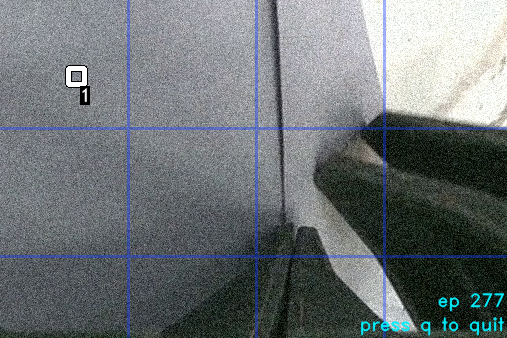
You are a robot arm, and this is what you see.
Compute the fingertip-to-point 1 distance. 7.5 cm
